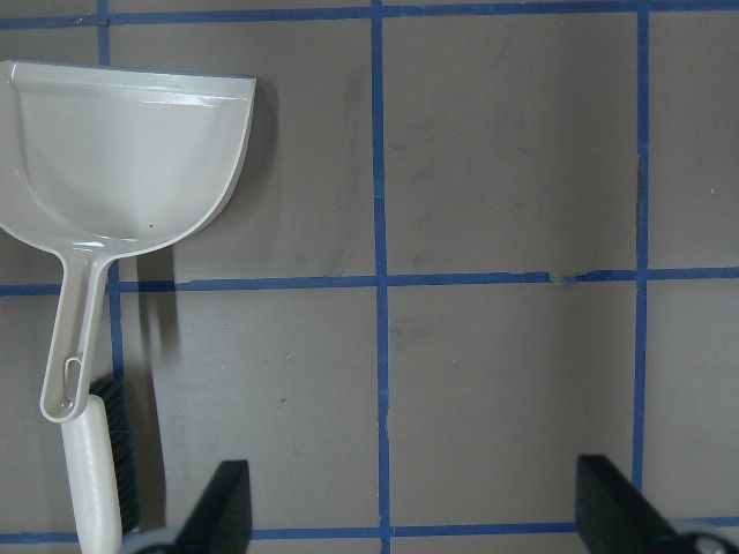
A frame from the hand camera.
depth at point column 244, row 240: 19.1 inches
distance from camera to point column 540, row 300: 19.2 inches
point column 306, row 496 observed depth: 19.7 inches
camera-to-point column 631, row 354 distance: 19.3 inches
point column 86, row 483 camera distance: 17.4 inches
